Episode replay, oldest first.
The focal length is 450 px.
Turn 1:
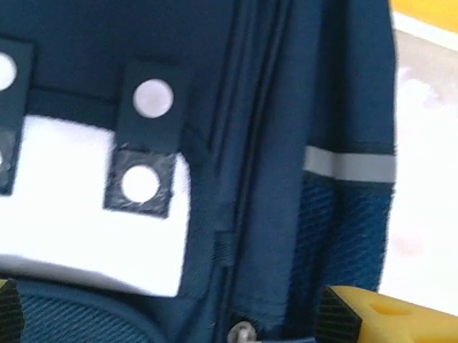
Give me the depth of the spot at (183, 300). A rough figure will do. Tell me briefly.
It's 182 mm away.
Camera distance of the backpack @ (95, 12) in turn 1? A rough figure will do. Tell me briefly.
The backpack @ (95, 12) in turn 1 sits about 162 mm away.
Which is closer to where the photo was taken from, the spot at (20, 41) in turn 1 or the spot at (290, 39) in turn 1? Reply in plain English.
The spot at (20, 41) in turn 1, by the look of it.
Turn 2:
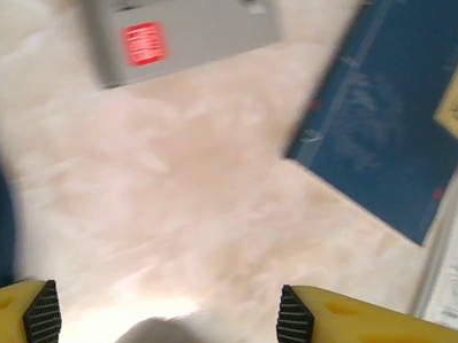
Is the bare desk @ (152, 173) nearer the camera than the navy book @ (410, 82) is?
yes
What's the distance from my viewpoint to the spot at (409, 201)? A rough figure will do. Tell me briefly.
The spot at (409, 201) sits about 313 mm away.
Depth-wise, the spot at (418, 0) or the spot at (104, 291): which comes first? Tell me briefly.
The spot at (104, 291).
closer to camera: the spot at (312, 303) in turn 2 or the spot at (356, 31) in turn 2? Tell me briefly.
The spot at (312, 303) in turn 2 is closer.
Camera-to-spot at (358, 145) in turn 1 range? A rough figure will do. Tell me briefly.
Somewhere near 184 mm.
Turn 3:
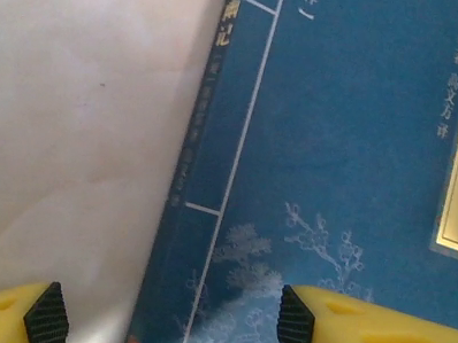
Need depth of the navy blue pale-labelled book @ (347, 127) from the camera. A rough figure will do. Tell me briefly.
Somewhere near 122 mm.
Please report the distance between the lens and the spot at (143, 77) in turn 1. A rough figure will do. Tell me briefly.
166 mm.
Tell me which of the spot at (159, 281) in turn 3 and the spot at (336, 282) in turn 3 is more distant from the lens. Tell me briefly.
The spot at (336, 282) in turn 3, I'd say.
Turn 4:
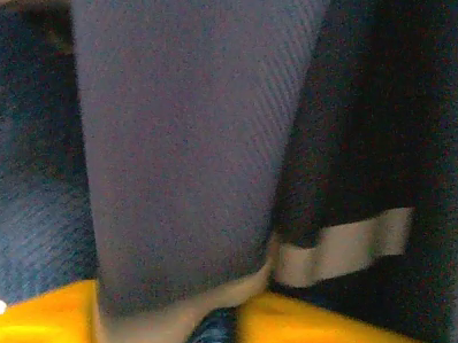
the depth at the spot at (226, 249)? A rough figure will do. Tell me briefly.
Around 78 mm.
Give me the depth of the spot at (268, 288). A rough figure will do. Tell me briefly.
The spot at (268, 288) sits about 90 mm away.
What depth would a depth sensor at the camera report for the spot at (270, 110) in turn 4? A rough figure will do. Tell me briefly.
Somewhere near 70 mm.
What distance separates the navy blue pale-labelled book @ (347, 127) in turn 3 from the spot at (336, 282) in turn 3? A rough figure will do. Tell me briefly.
~41 mm
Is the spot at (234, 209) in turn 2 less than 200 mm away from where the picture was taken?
no
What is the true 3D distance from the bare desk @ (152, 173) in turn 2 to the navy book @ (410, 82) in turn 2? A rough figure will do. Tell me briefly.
Estimated: 177 mm.
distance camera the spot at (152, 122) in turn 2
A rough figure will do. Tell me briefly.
About 223 mm from the camera.
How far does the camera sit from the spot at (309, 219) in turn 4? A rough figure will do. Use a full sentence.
The camera is 83 mm from the spot at (309, 219) in turn 4.
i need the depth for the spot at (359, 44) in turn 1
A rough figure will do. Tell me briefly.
That's 186 mm.
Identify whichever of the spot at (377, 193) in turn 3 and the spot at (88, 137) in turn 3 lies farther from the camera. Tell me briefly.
The farther one is the spot at (377, 193) in turn 3.
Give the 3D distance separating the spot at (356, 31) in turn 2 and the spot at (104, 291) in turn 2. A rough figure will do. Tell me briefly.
Around 203 mm.
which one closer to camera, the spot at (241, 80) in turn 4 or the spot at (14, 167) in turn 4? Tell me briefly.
The spot at (241, 80) in turn 4 is closest.
